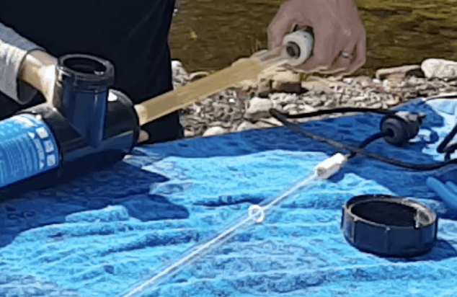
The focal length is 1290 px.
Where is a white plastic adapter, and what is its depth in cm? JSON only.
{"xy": [302, 45], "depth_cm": 129.4}
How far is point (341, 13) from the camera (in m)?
1.314
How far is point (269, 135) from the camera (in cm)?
141.3
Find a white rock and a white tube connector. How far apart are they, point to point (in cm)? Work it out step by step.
White rock: pixel (258, 109), depth ~ 205.8 cm
White tube connector: pixel (330, 166), depth ~ 129.2 cm
Gap across the image ~ 9.7 cm
Depth gap = 205.8 - 129.2 = 76.6 cm
Straight-line distance = sqrt(gap across the image**2 + depth gap**2) = sqrt(9.7**2 + 76.6**2) = 77.2 cm
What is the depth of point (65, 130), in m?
1.205
